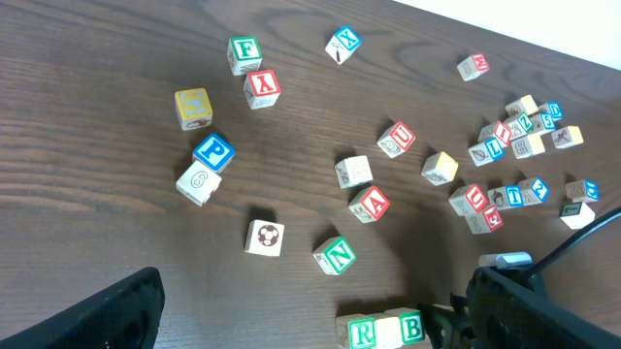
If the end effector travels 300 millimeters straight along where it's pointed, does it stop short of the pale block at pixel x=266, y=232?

no

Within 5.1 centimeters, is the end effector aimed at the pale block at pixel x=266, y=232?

no

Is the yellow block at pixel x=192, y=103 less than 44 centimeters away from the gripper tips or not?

yes

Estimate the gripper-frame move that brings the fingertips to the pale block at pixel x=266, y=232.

left: 45 millimeters, then down: 111 millimeters, then forward: 178 millimeters

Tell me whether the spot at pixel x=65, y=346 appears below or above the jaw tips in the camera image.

below

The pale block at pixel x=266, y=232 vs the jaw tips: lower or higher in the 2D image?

higher

